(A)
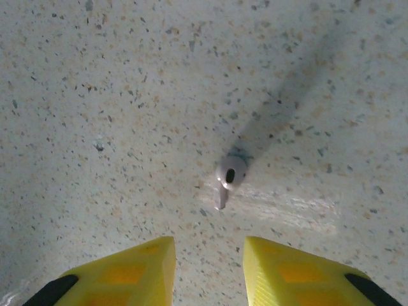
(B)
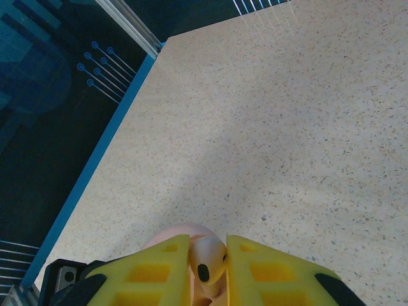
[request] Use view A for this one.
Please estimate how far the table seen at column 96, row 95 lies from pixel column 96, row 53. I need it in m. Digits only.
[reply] 0.02
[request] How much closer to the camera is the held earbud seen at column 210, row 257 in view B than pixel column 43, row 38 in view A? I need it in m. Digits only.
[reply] 0.05
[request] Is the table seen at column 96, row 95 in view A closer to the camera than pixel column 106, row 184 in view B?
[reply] yep
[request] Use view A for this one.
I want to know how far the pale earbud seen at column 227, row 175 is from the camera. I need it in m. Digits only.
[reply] 0.12
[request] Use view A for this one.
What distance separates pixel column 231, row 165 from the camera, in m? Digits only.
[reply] 0.12
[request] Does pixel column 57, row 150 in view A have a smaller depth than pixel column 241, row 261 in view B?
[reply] nope
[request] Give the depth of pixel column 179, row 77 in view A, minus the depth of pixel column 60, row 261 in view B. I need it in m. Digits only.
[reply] -0.04
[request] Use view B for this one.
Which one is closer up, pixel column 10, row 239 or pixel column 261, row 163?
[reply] pixel column 261, row 163
